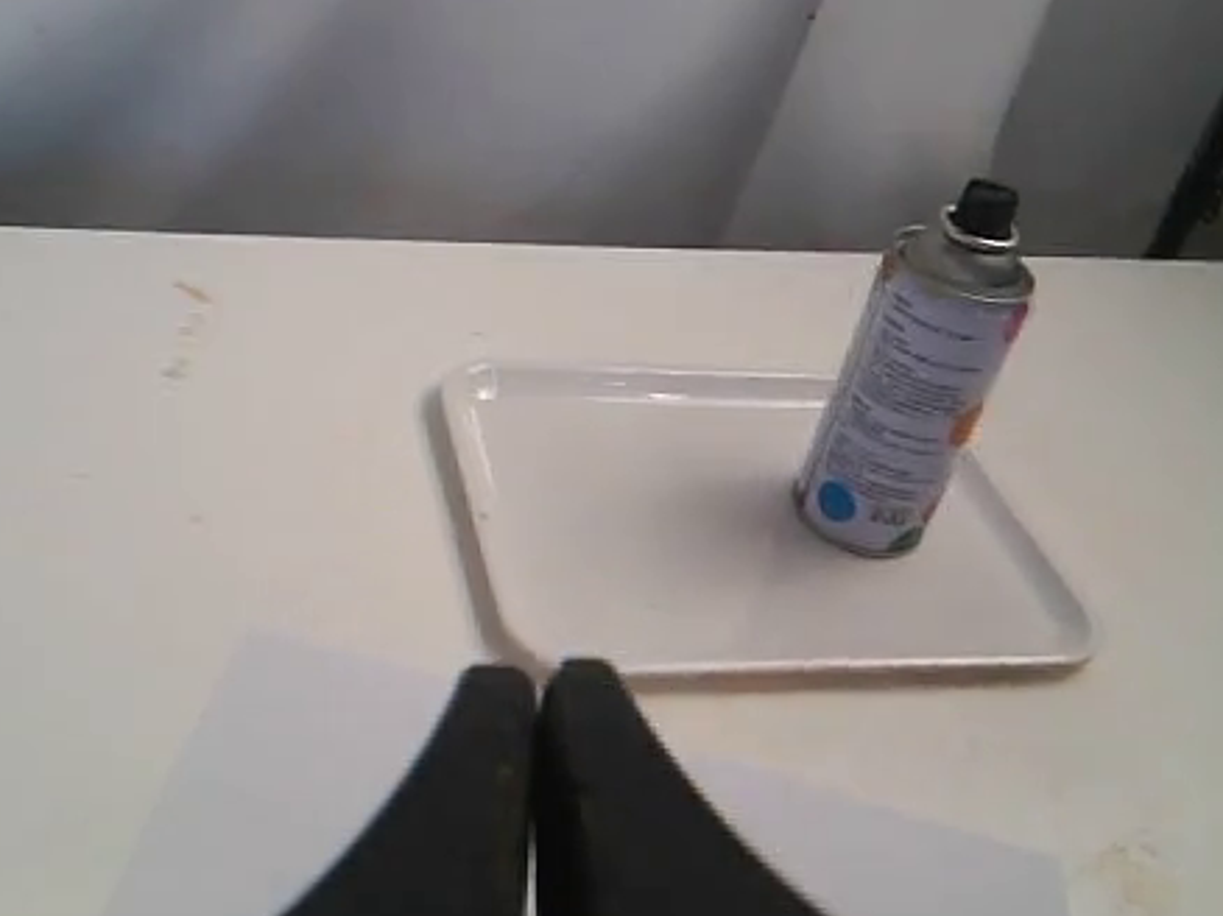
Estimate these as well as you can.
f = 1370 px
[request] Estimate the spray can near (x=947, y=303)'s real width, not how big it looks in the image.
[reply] 5.6 cm
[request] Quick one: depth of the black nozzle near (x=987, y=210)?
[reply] 53.4 cm
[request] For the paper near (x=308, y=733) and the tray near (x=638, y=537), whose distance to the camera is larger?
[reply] the tray
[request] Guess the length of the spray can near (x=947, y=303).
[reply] 16.3 cm
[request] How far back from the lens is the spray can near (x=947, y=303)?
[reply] 53.2 cm
